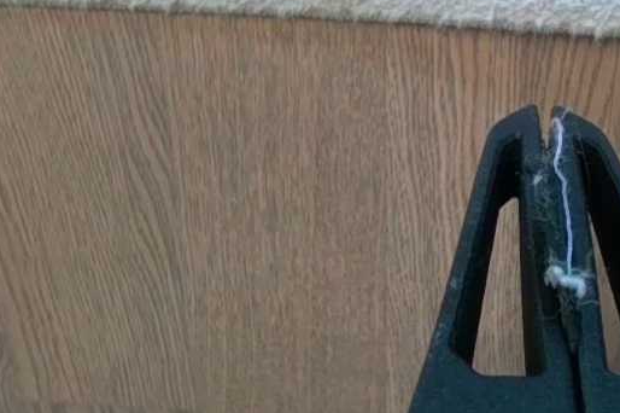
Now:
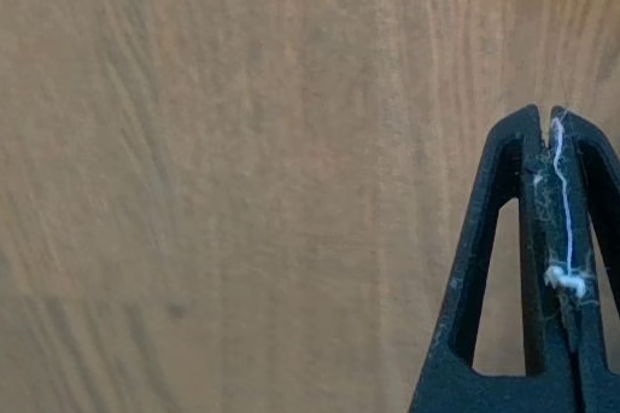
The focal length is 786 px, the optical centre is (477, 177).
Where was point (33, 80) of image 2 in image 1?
[58, 181]
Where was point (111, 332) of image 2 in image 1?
out of view
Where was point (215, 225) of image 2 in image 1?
[225, 325]
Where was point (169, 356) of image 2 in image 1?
out of view
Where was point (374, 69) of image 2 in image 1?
[385, 168]
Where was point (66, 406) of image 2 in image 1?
out of view
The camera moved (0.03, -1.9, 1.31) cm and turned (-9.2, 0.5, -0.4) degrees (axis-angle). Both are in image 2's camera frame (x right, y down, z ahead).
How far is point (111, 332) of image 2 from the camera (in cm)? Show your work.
Same point in image 1: out of view, so can't triangulate
Depth by eye ≈ 57.3 cm
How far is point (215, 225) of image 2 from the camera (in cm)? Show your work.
Same point in image 1: (225, 325)
Lens distortion: small
Without the rotation = (225, 325) rotated by (9.2, -0.5, 0.4) degrees = (221, 196)
Shift in y = 196 - 225 = -29 px
Pixels from centre = 196 - 177 = 19 px
Depth = (focal length · move down - pixels from centre · move ahead) / shift = (786 · (-1.9) - 19 · 1.31) / (-29) = (-1493.4 - 24.89) / (-29) = -1518.29 / (-29) = 52.4 cm
